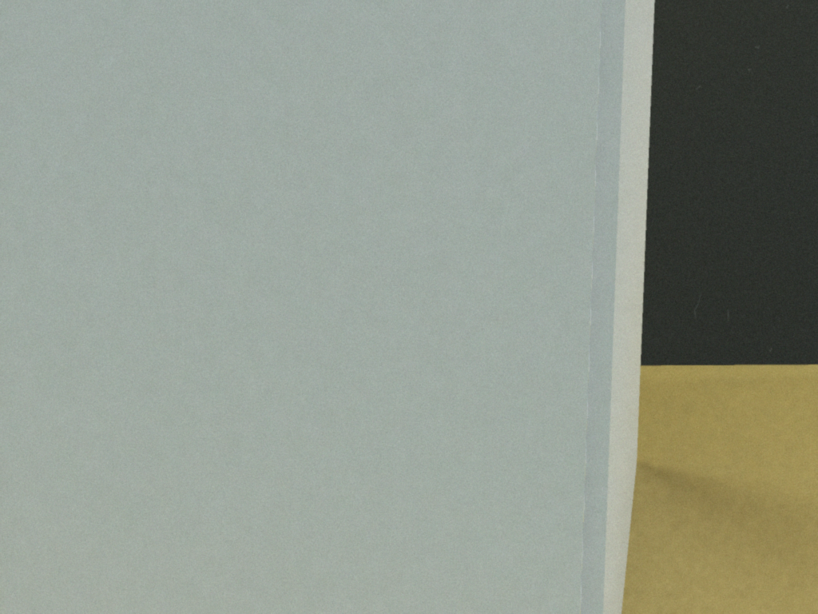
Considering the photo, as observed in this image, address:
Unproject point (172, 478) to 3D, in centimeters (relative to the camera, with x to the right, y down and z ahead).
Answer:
(-5.0, 3.6, 71.0)

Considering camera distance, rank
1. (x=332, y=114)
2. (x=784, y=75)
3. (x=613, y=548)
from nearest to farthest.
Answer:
(x=332, y=114), (x=613, y=548), (x=784, y=75)

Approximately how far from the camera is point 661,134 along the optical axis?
4.730 ft

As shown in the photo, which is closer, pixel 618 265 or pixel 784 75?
pixel 618 265

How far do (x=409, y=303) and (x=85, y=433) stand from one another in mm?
75

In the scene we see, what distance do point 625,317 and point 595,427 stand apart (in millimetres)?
106

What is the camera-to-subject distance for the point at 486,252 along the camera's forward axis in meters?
0.690

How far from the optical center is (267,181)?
27.21 inches

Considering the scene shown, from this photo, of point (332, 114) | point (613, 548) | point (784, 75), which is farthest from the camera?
point (784, 75)

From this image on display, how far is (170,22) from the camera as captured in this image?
2.246 ft

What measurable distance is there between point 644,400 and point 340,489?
40.5 cm

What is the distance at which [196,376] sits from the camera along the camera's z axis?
703 millimetres

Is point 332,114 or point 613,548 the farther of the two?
point 613,548

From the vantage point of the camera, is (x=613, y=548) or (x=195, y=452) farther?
(x=613, y=548)

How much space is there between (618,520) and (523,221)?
0.502 feet

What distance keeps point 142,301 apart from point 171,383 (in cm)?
1.9

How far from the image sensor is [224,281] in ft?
2.288

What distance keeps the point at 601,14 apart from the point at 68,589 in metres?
0.169

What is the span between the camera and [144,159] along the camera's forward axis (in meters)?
0.692

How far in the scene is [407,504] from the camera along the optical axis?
70.6 centimetres

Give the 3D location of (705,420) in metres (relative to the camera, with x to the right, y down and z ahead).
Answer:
(0.096, 0.037, 1.080)

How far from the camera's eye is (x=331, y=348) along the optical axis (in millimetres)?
699

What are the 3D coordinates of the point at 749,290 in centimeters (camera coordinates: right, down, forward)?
(14.9, -0.7, 146.3)
